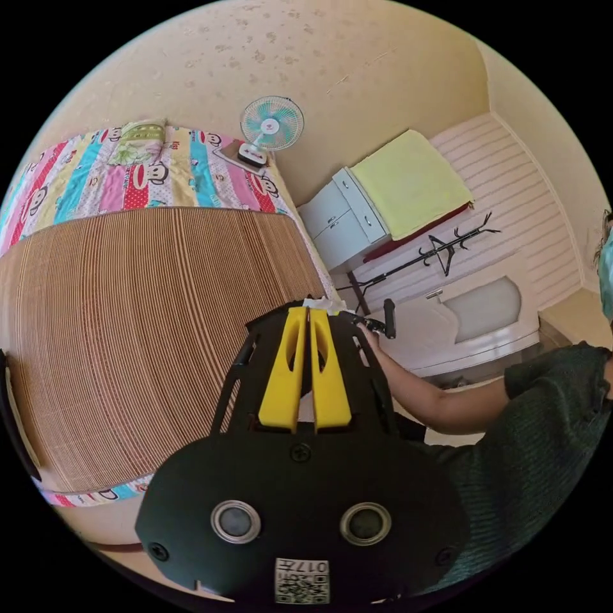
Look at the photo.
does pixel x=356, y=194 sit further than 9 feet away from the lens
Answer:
no
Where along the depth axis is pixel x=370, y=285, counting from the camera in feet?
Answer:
7.7
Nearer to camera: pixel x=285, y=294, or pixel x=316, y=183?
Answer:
pixel x=285, y=294
